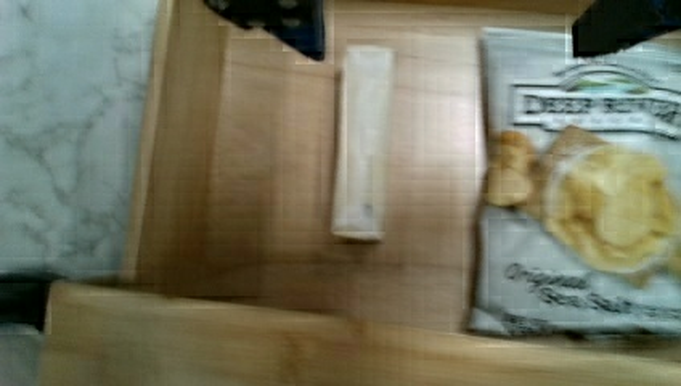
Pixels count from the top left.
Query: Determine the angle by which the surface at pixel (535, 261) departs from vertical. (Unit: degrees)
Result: 70
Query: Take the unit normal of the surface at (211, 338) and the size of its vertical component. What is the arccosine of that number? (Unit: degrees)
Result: 1
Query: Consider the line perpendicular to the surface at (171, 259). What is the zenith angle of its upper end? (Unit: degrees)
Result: 89
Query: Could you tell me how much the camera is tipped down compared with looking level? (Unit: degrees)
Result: 82
